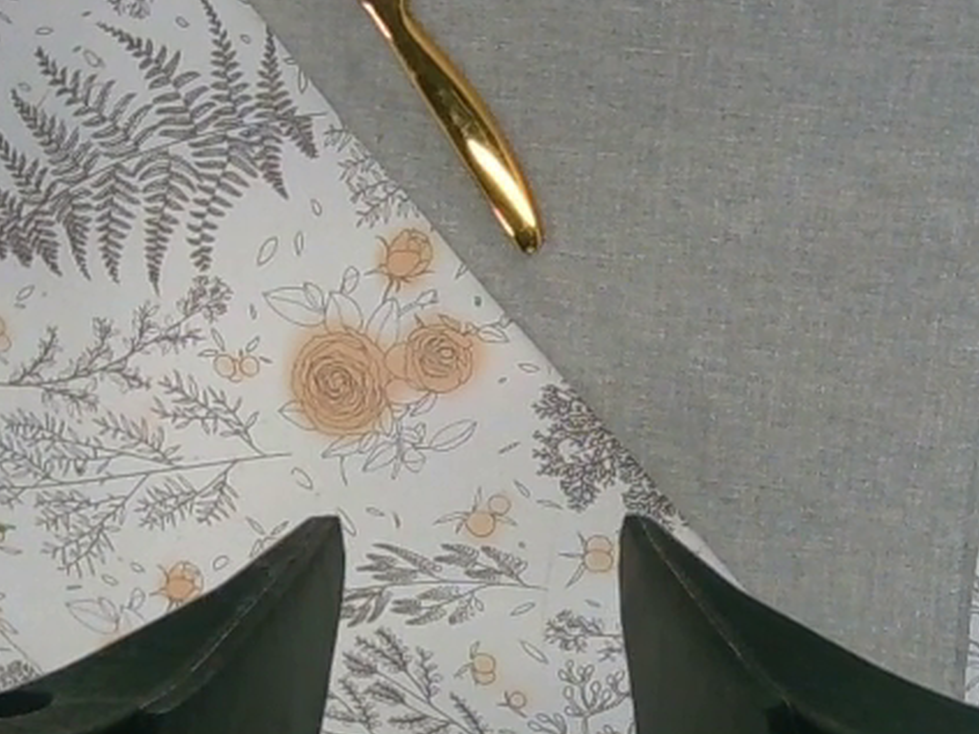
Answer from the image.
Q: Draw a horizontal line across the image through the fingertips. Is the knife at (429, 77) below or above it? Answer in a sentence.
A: The knife at (429, 77) appears above the fingertips in the image.
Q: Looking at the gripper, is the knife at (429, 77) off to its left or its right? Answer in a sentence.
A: Measured against the claw, the knife at (429, 77) lies left.
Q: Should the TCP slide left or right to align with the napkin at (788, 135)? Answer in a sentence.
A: With respect to the fingers, the napkin at (788, 135) is located on the right.
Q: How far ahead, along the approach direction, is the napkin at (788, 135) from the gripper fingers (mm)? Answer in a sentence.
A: In the pointing direction, the distance still to close between the jaws and the napkin at (788, 135) is 189 millimeters.
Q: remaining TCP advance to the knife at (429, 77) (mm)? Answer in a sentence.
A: The along-axis distance from the fingertips to the knife at (429, 77) works out to 216 millimeters.
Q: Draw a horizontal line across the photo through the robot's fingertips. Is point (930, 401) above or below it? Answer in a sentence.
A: Point (930, 401) appears above the robot's fingertips in the photo.
